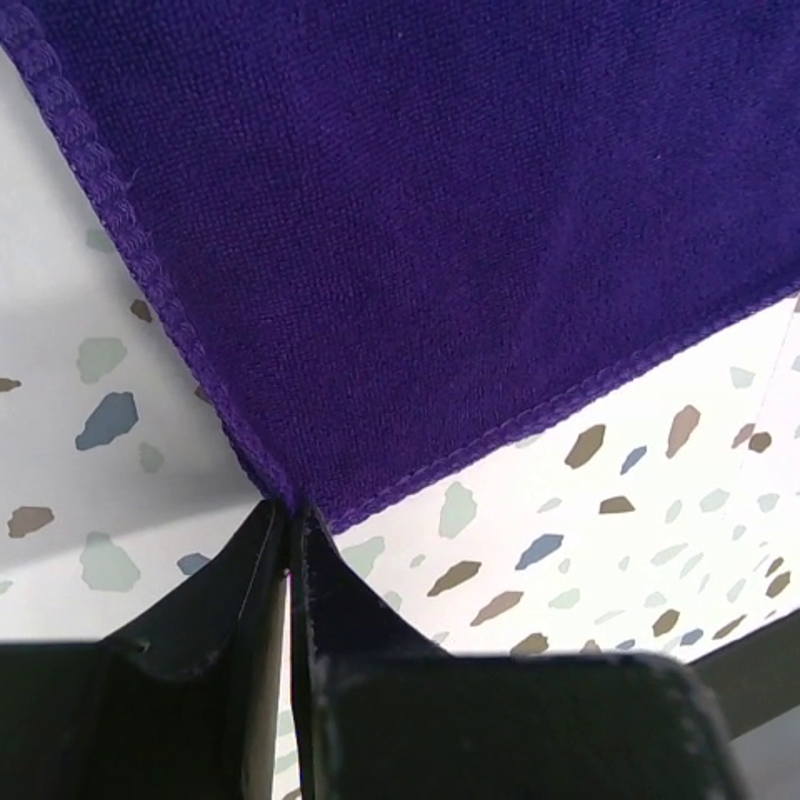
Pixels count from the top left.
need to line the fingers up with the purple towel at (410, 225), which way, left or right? The answer is right.
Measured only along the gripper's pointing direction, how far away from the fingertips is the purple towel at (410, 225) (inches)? Looks like 1.2 in.
